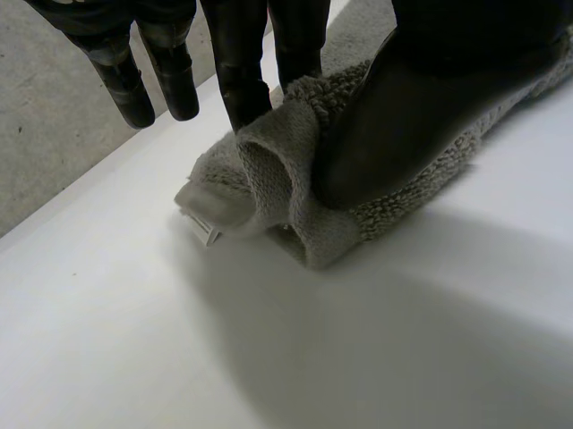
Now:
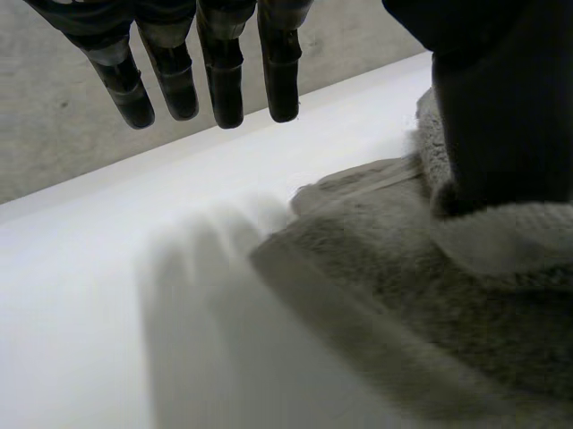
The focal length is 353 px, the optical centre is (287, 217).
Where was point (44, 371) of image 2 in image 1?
[115, 326]
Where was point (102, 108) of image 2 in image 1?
[58, 122]
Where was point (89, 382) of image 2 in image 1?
[157, 317]
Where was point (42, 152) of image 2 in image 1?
[16, 181]
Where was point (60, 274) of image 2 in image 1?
[89, 262]
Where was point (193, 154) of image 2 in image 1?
[160, 136]
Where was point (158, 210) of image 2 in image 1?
[152, 186]
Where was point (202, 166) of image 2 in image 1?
[174, 141]
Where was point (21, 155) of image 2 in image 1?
out of view
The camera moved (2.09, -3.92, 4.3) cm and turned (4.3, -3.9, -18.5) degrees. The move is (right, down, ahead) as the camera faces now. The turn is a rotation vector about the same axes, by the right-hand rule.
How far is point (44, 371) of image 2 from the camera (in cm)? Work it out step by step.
Match in image 1: (115, 326)
Lens distortion: small
Corrected for the turn = (115, 326) rotated by (-4.3, 3.9, 18.5) degrees = (111, 295)
Parallax in y = 295 - 371 = -76 px
Pixels from centre = 295 - 217 = 78 px
Depth = (focal length * move down - pixels from centre * move ahead) / parallax = (353 * (-3.92) - 78 * 4.3) / (-76) = (-1383.76 - 335.4) / (-76) = -1719.16 / (-76) = 22.6 cm
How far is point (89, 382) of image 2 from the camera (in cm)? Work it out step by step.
Match in image 1: (157, 317)
Lens distortion: small
Corrected for the turn = (157, 317) rotated by (-4.3, 3.9, 18.5) degrees = (152, 300)
Parallax in y = 300 - 382 = -82 px
Pixels from centre = 300 - 217 = 83 px
Depth = (focal length * move down - pixels from centre * move ahead) / parallax = (353 * (-3.92) - 83 * 4.3) / (-82) = (-1383.76 - 356.9) / (-82) = -1740.66 / (-82) = 21.2 cm
